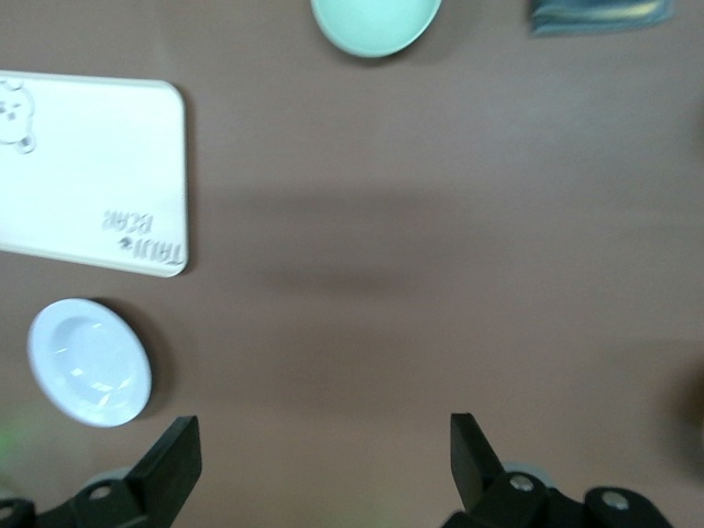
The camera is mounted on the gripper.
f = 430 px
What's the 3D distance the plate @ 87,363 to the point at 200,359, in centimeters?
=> 21.1 centimeters
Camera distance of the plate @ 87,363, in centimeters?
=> 69.9 centimeters
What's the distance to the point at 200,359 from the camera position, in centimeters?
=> 65.5 centimeters
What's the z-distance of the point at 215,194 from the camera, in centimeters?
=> 57.9 centimeters
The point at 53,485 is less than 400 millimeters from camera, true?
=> No
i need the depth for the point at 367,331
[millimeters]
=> 577 millimeters
